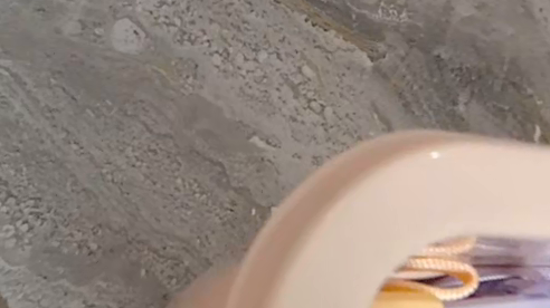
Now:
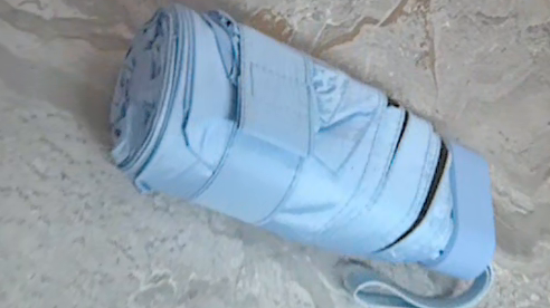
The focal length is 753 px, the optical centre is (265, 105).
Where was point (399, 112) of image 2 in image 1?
out of view
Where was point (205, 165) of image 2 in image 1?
out of view
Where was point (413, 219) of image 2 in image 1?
out of view
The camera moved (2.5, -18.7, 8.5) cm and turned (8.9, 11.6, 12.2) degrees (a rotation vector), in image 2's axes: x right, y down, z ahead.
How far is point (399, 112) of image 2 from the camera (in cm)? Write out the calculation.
Match in image 1: out of view, so can't triangulate
Depth by eye ≈ 28.6 cm
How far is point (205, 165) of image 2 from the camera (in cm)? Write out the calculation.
Match in image 1: out of view, so can't triangulate
Depth by eye ≈ 23.5 cm
